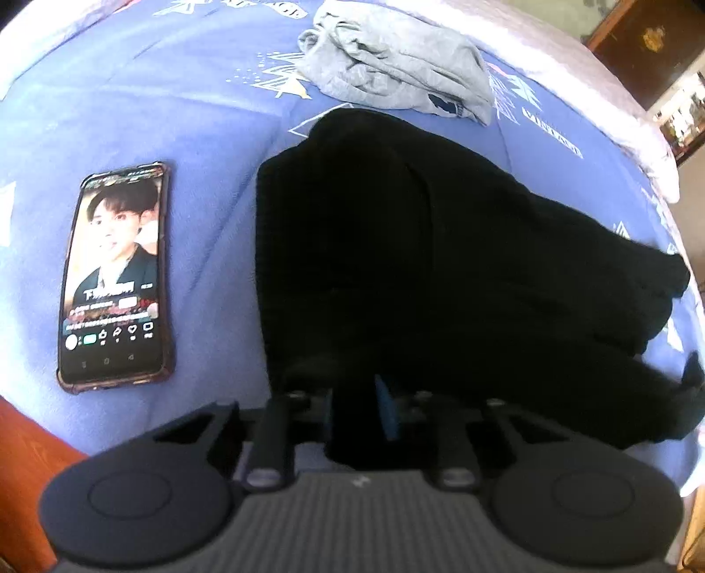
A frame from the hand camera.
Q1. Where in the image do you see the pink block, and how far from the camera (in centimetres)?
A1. not found

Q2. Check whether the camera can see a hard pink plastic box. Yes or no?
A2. no

Q3. Depth of the phone from the viewer?
A3. 15.9 centimeters

Q4. Give the pixel coordinates of a bed.
A4. (176,110)

Q5. Report the depth value at the crumpled grey garment.
A5. 29.4 centimeters

